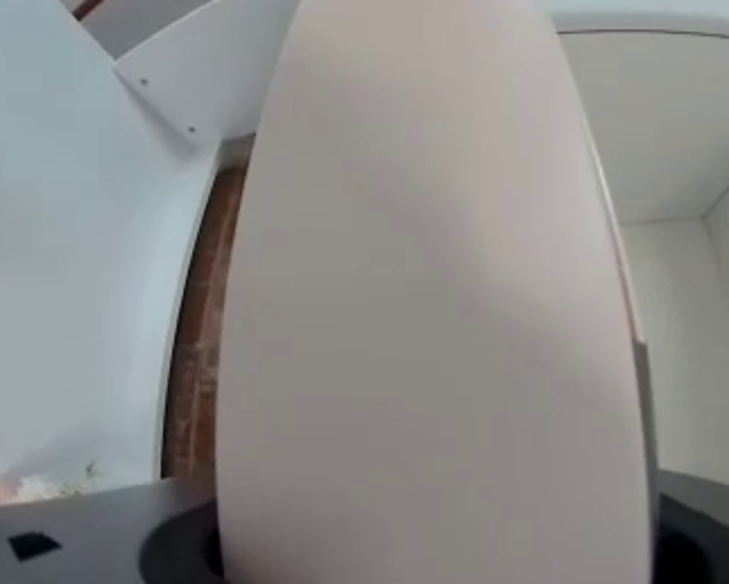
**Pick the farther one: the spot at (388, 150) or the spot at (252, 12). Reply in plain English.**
The spot at (252, 12) is further.

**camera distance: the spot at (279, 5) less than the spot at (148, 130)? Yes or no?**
Yes

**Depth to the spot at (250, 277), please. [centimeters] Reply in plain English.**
It's about 7.5 cm away.

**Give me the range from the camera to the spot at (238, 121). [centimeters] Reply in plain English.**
59.1 cm from the camera.

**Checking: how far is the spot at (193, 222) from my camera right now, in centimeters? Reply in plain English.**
56.5 cm, roughly.

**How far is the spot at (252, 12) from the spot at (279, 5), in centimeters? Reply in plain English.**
They're about 4.0 cm apart.

